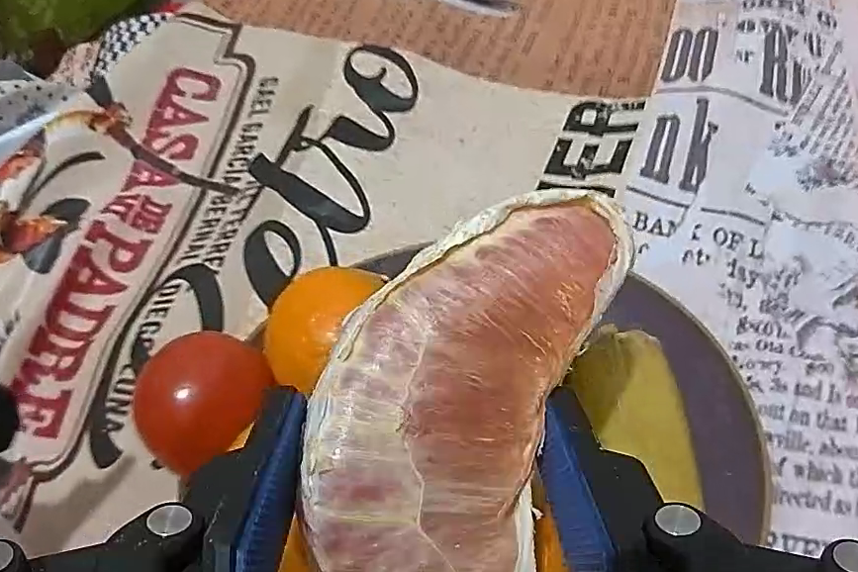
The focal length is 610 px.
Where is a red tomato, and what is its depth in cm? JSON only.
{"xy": [200, 388], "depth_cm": 16.7}
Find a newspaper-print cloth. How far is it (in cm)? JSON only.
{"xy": [816, 134], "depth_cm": 25.8}
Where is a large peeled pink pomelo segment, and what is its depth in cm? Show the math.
Position in the image: (426, 411)
Opposite edges: (324, 371), (541, 436)
Apparent size = sqrt((541 - 324)^2 + (436 - 371)^2) = 227 px
True size: about 4.2 cm
Distance from the camera = focal length * true size / apparent size = 610 * 4.2 / 227 = 11.3 cm
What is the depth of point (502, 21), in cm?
36.9
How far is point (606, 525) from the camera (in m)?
0.078
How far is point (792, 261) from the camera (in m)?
0.228
